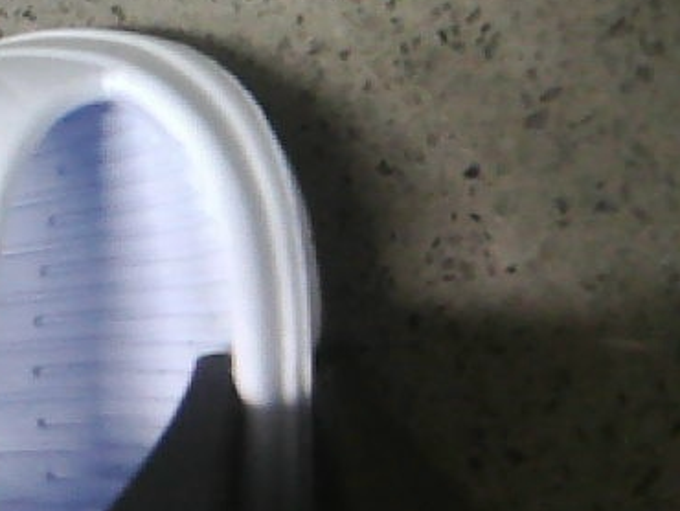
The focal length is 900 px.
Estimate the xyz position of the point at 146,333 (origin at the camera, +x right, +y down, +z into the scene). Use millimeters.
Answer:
(-31, 12, 143)

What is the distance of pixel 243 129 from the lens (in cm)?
12.3

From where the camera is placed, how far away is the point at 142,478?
0.280ft

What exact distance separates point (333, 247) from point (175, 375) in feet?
0.10

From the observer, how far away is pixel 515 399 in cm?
13.3

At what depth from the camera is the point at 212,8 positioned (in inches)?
6.20

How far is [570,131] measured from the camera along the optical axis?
13.2cm

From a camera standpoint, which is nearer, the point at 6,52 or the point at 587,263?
the point at 587,263

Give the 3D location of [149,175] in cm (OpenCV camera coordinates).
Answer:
(-3.0, -1.3, 14.1)

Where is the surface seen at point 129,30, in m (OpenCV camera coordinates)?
(-0.040, -0.042, 0.164)

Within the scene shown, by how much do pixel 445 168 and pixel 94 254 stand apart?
0.190ft

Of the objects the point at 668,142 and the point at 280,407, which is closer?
the point at 280,407

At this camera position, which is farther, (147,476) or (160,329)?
(160,329)

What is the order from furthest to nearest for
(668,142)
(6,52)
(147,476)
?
(6,52) > (668,142) > (147,476)

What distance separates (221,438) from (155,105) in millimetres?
55

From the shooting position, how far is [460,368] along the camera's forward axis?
13.6cm

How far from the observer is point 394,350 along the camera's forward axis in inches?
5.53

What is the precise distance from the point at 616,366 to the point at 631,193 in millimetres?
24

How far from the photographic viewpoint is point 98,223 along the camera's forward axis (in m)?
0.14

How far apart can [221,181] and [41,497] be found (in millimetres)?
63

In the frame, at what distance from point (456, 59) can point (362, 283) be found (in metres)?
0.04

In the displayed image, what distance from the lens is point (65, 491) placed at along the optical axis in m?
0.14

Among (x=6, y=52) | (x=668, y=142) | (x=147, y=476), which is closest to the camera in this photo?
(x=147, y=476)
